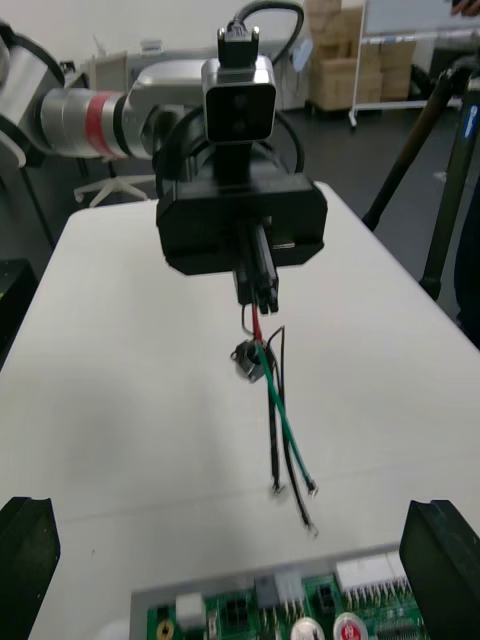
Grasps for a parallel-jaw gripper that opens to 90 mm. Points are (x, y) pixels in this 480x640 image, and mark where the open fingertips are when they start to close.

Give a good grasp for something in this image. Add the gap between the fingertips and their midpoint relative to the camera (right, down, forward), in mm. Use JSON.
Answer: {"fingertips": [[260, 381], [288, 393]], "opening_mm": 29, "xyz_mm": [36, 60, 358]}

